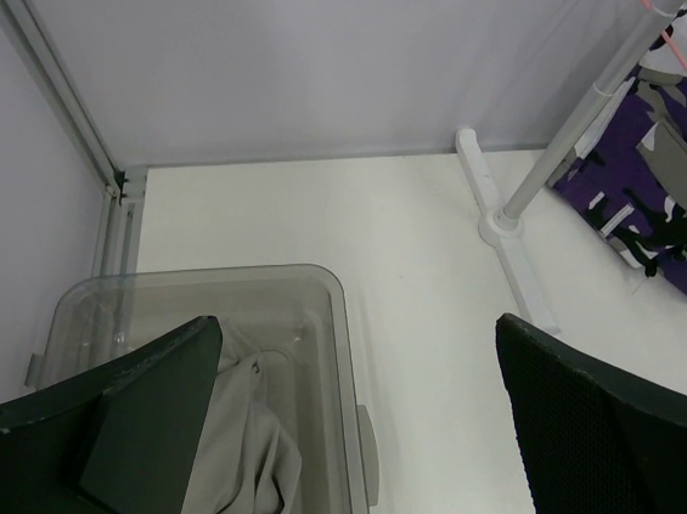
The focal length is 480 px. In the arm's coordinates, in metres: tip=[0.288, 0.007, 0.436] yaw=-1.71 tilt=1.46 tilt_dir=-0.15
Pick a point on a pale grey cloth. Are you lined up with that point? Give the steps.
Pale grey cloth: at (245, 474)
Going straight down, the gripper lands at: (336, 499)
Error right in the picture ~ -0.082 m
Error up in the picture ~ 0.011 m
Picture right, in the arm's axes = (cos(yaw), sin(yaw)) = (cos(-1.71), sin(-1.71)) = (-0.139, -0.990)
Picture up, in the arm's axes = (-sin(yaw), cos(yaw)) = (0.990, -0.139)
Move = error right * picture right + error up * picture up = -0.082 * (-0.139, -0.990) + 0.011 * (0.990, -0.139) = (0.022, 0.080) m
Target = tip + move = (0.288, 0.007) + (0.022, 0.080) = (0.310, 0.087) m
Distance to move = sqrt(0.022**2 + 0.080**2) = 0.083 m
Lined up (within 0.02 m)? 0.083 >= 0.02, so no
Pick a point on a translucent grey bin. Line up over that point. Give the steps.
Translucent grey bin: at (288, 308)
Going straight down, the gripper lands at: (336, 499)
Error right in the picture ~ -0.063 m
Error up in the picture ~ 0.210 m
Picture right, in the arm's axes = (cos(yaw), sin(yaw)) = (cos(-1.71), sin(-1.71)) = (-0.139, -0.990)
Picture up, in the arm's axes = (-sin(yaw), cos(yaw)) = (0.990, -0.139)
Move = error right * picture right + error up * picture up = -0.063 * (-0.139, -0.990) + 0.210 * (0.990, -0.139) = (0.217, 0.033) m
Target = tip + move = (0.288, 0.007) + (0.217, 0.033) = (0.505, 0.040) m
Distance to move = sqrt(0.217**2 + 0.033**2) = 0.219 m
Lined up before moving (within 0.02 m)? 0.219 >= 0.02, so no
